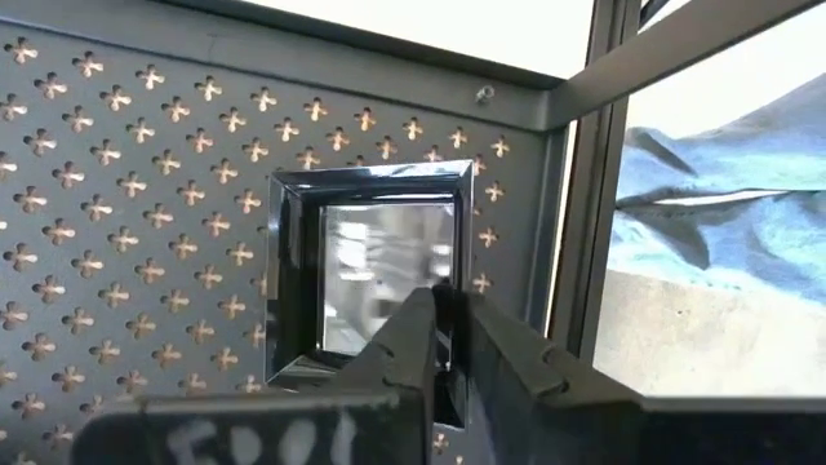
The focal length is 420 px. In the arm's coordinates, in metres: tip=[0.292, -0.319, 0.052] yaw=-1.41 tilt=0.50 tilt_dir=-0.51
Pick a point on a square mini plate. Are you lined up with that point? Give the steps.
Square mini plate: at (371, 273)
Where the gripper would land: (415, 297)
Offset right in the image ≈ -0.018 m
Offset up in the image ≈ 0.009 m
Image right, in the arm's axes = (cos(yaw), sin(yaw)) = (cos(-1.41), sin(-1.41)) = (0.160, -0.987)
Image up, in the arm's axes = (-sin(yaw), cos(yaw)) = (0.987, 0.160)
Move = offset right × image right + offset up × image up = -0.018 × (0.160, -0.987) + 0.009 × (0.987, 0.160) = (0.006, 0.019) m
New position = tip + move = (0.292, -0.319) + (0.006, 0.019) = (0.298, -0.300) m
Distance to move = √(0.006² + 0.019²) = 0.01992 m
Lined up (within 0.02 m)? 0.01992 < 0.02, so yes
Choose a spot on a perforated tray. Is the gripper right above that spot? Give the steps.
Perforated tray: at (118, 169)
Where the gripper would land: (415, 297)
Offset right in the image ≈ -0.089 m
Offset up in the image ≈ 0.040 m
Image right, in the arm's axes = (cos(yaw), sin(yaw)) = (cos(-1.41), sin(-1.41)) = (0.160, -0.987)
Image up, in the arm's axes = (-sin(yaw), cos(yaw)) = (0.987, 0.160)
Move = offset right × image right + offset up × image up = -0.089 × (0.160, -0.987) + 0.040 × (0.987, 0.160) = (0.025, 0.094) m
New position = tip + move = (0.292, -0.319) + (0.025, 0.094) = (0.317, -0.225) m
Distance to move = √(0.025² + 0.094²) = 0.097 m
Lined up (within 0.02 m)? 0.097 ≥ 0.02, so no
